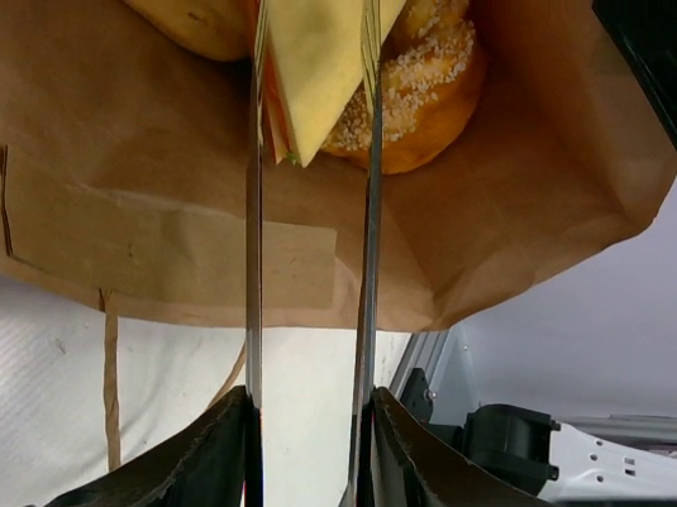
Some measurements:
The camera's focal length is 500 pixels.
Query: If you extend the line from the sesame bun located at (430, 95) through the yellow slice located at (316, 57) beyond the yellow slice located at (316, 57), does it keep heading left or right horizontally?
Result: Left
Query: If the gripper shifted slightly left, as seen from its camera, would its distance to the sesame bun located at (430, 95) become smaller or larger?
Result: Larger
